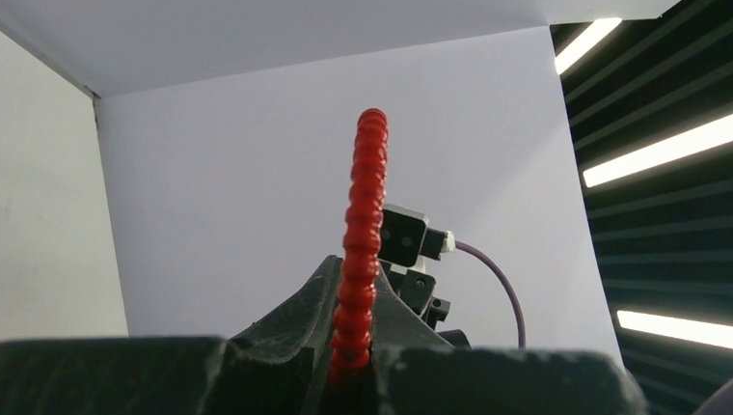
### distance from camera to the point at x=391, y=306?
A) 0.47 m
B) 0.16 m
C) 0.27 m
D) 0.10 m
D

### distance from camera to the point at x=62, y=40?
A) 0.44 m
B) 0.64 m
B

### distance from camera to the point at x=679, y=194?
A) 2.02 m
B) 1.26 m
A

